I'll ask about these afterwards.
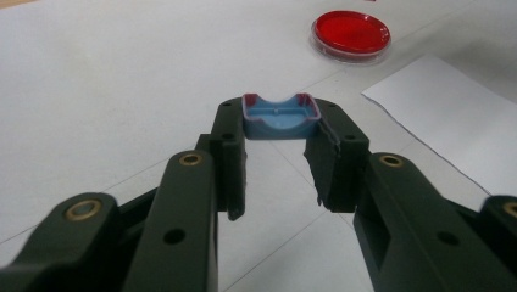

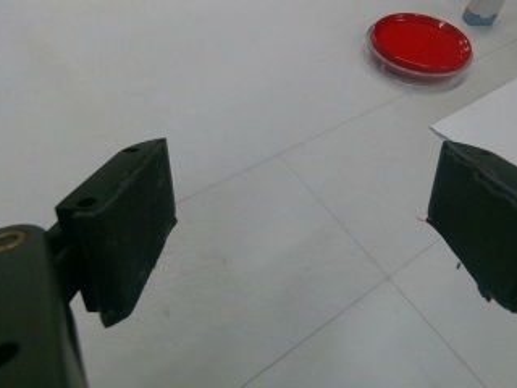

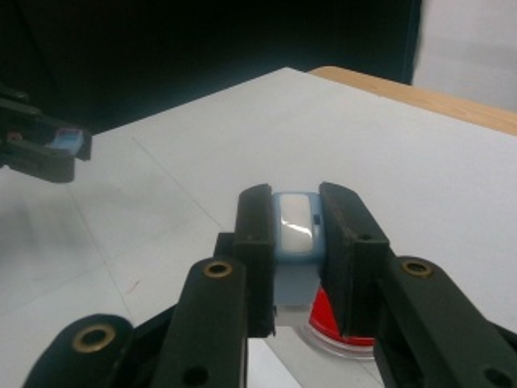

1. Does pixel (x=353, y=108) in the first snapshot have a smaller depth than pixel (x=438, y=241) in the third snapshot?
yes
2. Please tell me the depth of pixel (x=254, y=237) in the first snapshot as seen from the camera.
15.3cm
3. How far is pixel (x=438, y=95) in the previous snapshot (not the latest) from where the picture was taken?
24.3cm
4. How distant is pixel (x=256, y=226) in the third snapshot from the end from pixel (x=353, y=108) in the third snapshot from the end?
12.9cm
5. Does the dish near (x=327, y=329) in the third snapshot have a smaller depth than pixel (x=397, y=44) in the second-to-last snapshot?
yes
